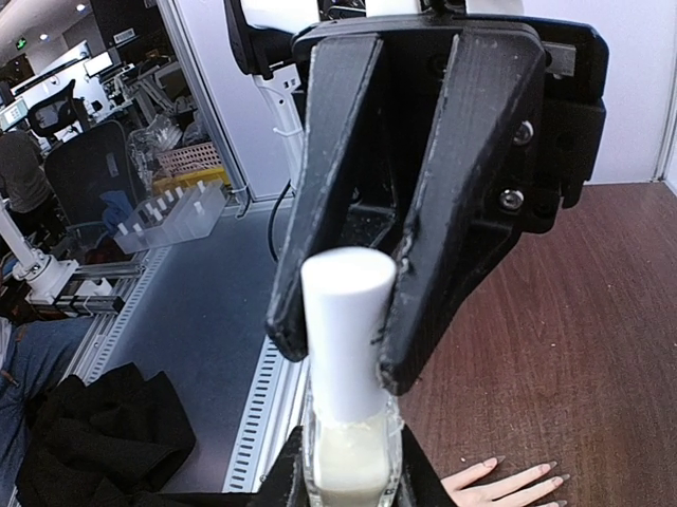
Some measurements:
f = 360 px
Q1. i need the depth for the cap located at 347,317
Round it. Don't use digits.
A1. five centimetres

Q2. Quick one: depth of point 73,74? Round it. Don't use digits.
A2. two hundred sixty-five centimetres

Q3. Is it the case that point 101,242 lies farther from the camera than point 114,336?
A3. yes

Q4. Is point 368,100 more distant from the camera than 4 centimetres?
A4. yes

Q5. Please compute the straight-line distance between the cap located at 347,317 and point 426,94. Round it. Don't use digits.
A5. seven centimetres

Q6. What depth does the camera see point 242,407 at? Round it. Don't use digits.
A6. forty-five centimetres

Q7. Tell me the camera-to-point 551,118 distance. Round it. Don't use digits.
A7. nine centimetres

